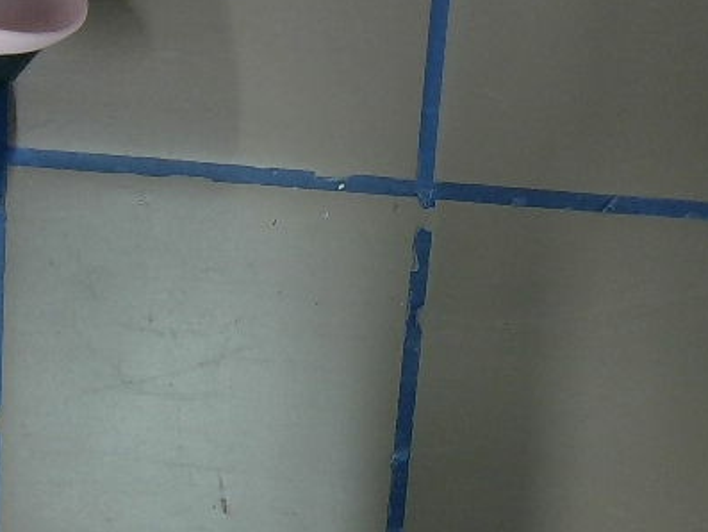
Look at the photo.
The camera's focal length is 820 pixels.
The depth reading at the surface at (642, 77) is 0.470m.
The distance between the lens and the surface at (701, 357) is 0.484m.
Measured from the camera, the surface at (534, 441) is 0.486m away.
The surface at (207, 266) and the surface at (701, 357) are 0.292m apart.
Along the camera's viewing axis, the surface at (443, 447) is 0.485m out.
